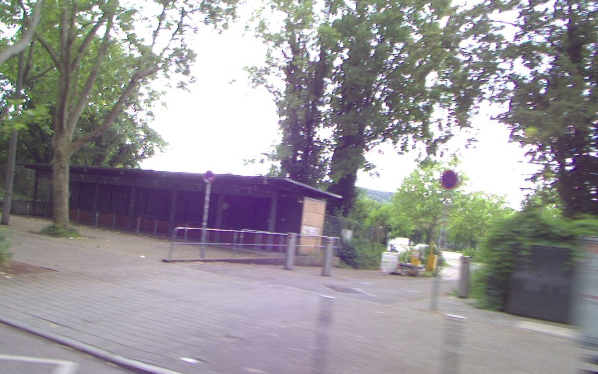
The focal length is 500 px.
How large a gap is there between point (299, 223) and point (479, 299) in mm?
11359

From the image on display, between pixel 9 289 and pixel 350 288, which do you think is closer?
pixel 9 289

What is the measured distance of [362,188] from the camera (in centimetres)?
3457

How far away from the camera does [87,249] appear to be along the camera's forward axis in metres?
15.0

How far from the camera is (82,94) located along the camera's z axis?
2019cm

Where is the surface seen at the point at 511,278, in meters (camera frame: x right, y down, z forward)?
(5.02, 2.11, 12.08)

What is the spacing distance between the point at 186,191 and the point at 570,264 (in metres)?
17.8

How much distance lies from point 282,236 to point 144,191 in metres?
11.7

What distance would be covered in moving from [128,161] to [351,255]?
20761 millimetres

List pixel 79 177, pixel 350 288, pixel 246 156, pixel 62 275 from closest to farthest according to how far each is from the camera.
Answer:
pixel 62 275
pixel 350 288
pixel 79 177
pixel 246 156

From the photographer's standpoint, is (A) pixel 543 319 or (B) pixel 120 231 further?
(B) pixel 120 231

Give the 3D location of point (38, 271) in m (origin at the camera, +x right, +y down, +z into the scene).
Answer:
(-5.38, 1.67, 9.71)

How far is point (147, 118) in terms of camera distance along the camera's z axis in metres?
39.1

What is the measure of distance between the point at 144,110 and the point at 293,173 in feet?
51.6

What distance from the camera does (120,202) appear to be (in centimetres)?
2887

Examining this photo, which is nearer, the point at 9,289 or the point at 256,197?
the point at 9,289

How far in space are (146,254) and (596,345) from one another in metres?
13.8

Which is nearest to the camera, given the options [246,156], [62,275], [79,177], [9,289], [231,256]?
[9,289]

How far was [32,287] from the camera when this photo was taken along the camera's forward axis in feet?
27.5

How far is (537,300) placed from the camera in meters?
11.6

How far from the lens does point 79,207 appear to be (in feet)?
101

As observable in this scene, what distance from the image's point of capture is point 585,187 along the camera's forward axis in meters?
23.7

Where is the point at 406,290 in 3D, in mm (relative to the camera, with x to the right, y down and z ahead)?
(3377, 3167, 15827)
